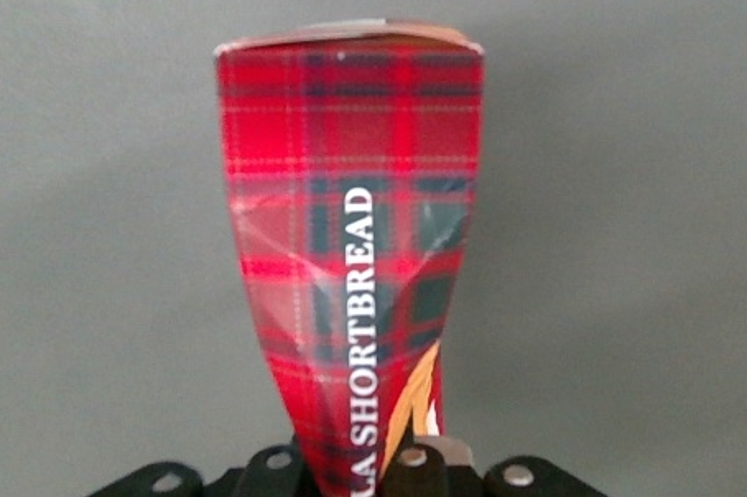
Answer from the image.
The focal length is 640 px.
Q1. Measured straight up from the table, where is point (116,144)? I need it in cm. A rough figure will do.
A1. About 0cm

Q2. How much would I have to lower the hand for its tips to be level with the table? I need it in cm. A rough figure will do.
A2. About 19cm

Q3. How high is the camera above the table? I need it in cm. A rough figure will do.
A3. About 33cm

